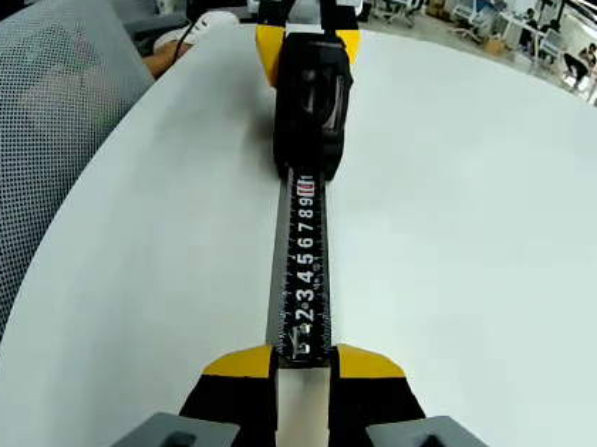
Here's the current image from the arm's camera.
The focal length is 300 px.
Along the viewing direction, how far away is the spot at (475, 10)? About 3075 mm from the camera.
What's the depth of the spot at (164, 97) in this frame? About 275 mm.
Quick check: how far is the spot at (555, 149) from the spot at (475, 10)? It's about 4754 mm.
Is the spot at (211, 196) or the spot at (401, 352) the nearer one? The spot at (401, 352), by the look of it.
Tell me how far it is between the spot at (211, 196) and the spot at (363, 119). That's roughly 155 mm.
